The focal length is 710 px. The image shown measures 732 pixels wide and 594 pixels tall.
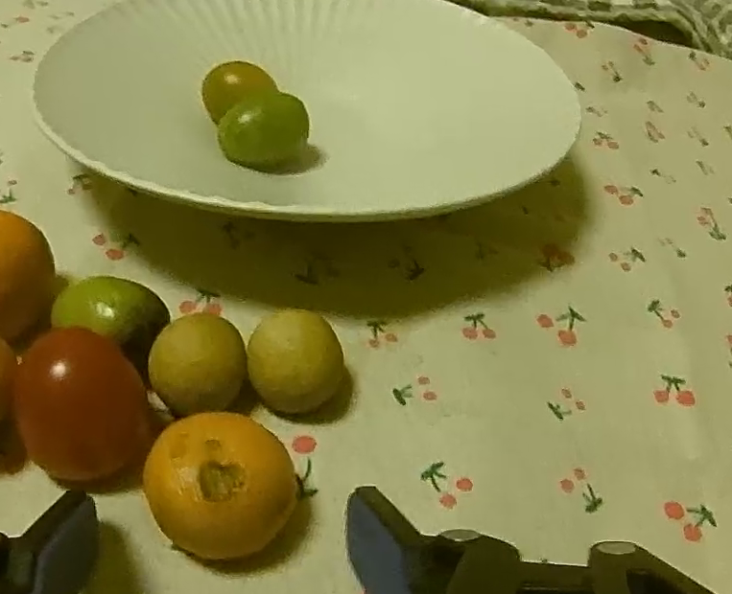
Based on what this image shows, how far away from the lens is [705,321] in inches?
9.47

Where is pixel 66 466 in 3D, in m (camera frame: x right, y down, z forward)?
(-0.070, 0.041, 0.156)

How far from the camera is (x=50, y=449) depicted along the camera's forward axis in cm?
15.5

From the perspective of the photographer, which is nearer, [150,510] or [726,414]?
[150,510]

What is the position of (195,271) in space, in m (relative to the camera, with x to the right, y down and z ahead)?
(-0.056, -0.009, 0.230)

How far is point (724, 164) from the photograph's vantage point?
334 mm

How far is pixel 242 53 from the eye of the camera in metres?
0.318

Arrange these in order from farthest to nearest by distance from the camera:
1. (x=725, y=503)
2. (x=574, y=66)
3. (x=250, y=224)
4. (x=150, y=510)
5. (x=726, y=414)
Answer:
(x=574, y=66)
(x=250, y=224)
(x=726, y=414)
(x=725, y=503)
(x=150, y=510)

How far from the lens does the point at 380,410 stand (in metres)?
0.193

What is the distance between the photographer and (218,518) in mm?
144

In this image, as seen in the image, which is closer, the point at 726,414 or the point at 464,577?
the point at 464,577

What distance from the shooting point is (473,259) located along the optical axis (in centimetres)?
24.5

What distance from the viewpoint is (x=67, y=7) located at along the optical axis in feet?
1.301

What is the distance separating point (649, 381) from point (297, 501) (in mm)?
119

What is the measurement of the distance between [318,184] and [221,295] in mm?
64

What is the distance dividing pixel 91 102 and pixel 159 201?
0.158 feet

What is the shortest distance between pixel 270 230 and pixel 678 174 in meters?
0.202

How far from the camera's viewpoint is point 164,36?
303mm

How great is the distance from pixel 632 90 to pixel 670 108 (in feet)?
0.079

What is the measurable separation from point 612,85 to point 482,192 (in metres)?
0.222

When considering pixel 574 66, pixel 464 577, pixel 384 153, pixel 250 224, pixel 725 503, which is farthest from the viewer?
pixel 574 66

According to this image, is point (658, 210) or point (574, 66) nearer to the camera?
point (658, 210)

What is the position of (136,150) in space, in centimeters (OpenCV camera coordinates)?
(-7.9, -5.2, 23.9)
